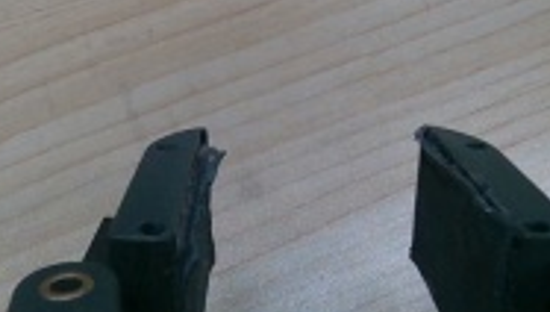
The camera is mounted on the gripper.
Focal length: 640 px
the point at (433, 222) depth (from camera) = 9.7 cm
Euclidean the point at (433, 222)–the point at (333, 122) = 6.0 cm
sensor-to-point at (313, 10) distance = 16.9 cm
